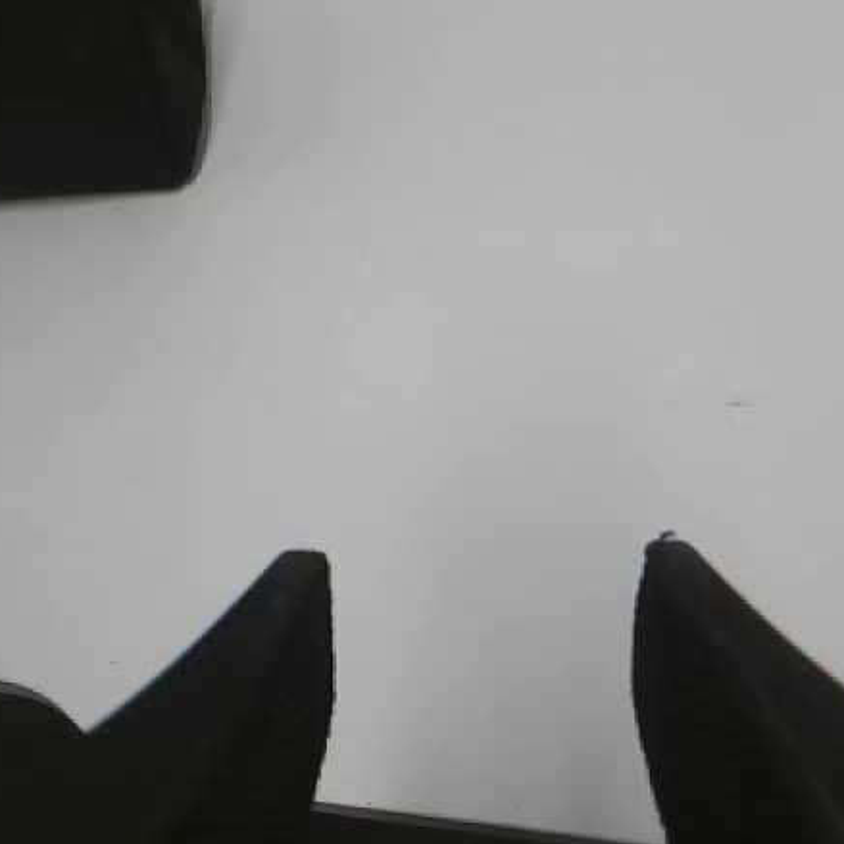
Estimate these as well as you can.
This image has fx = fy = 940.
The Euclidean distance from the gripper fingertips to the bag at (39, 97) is 36.4 cm.
